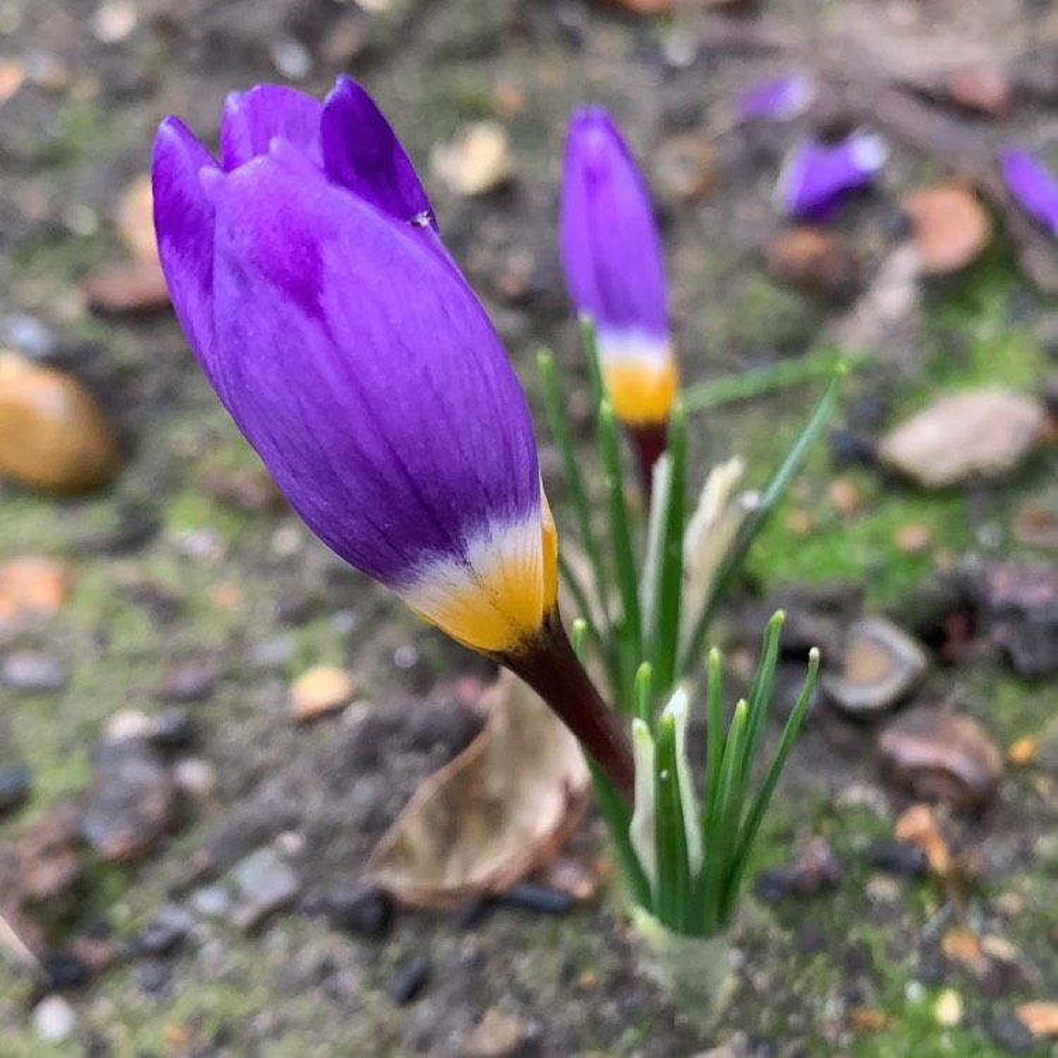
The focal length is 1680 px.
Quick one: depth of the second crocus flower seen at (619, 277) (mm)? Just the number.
190
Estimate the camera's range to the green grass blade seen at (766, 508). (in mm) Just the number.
184
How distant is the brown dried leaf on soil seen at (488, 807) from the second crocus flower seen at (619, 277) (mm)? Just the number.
63
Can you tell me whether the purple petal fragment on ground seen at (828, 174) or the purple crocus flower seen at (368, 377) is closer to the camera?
purple crocus flower
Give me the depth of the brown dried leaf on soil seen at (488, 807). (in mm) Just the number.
195
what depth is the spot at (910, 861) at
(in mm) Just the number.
191
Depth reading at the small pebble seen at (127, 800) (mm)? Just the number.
201
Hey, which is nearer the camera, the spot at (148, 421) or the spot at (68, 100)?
spot at (148, 421)
